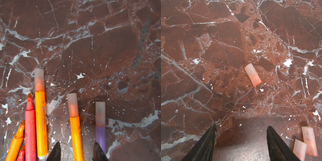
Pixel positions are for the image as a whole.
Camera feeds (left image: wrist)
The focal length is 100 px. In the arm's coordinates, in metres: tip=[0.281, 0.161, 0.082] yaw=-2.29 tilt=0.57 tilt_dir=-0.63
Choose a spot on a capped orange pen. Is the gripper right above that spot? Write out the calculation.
Capped orange pen: at (76, 138)
Spot straight below the gripper: (76, 128)
Error right in the picture ~ 0.000 m
Error up in the picture ~ -0.013 m
Picture right, in the arm's axes = (cos(yaw), sin(yaw)) = (cos(-2.29), sin(-2.29)) = (-0.659, -0.752)
Picture up, in the arm's axes = (-sin(yaw), cos(yaw)) = (0.752, -0.659)
Move = error right * picture right + error up * picture up = 0.000 * (-0.659, -0.752) + (-0.013) * (0.752, -0.659) = (-0.010, 0.009) m
Target = tip + move = (0.281, 0.161) + (-0.010, 0.009) = (0.271, 0.170) m
Length of the move = sqrt((-0.010)**2 + 0.009**2) = 0.013 m
Lined up (within 0.02 m)? 0.013 < 0.02, so yes
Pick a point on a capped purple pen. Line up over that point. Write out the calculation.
Capped purple pen: at (100, 135)
Spot straight below the gripper: (76, 128)
Error right in the picture ~ 0.037 m
Error up in the picture ~ -0.009 m
Picture right, in the arm's axes = (cos(yaw), sin(yaw)) = (cos(-2.29), sin(-2.29)) = (-0.659, -0.752)
Picture up, in the arm's axes = (-sin(yaw), cos(yaw)) = (0.752, -0.659)
Move = error right * picture right + error up * picture up = 0.037 * (-0.659, -0.752) + (-0.009) * (0.752, -0.659) = (-0.031, -0.022) m
Target = tip + move = (0.281, 0.161) + (-0.031, -0.022) = (0.250, 0.139) m
Length of the move = sqrt((-0.031)**2 + (-0.022)**2) = 0.038 m
Lined up before moving (within 0.02 m)? 0.038 >= 0.02, so no
